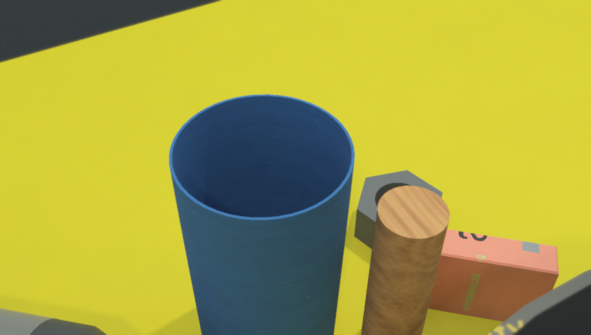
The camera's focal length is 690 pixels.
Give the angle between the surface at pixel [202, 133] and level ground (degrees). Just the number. 89
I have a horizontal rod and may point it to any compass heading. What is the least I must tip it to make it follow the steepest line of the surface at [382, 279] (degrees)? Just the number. 90
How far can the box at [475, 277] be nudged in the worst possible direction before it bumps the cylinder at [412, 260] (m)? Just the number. 0.007
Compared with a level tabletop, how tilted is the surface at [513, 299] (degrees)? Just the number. 90
